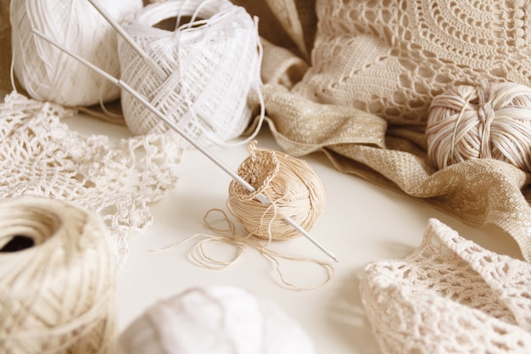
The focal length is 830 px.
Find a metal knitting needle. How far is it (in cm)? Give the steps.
Location: (187, 138)
Edge pixels: (34, 29), (337, 258)
Size in the image = √((337 − 34)² + (258 − 29)²) = 380 px
Real size ≈ 24.0 cm
Distance = focal length × real size / size in the image = 830 × 24.0 / 380 = 52.4 cm
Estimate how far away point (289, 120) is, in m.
0.658
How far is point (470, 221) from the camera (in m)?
0.585
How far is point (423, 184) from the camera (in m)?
0.594
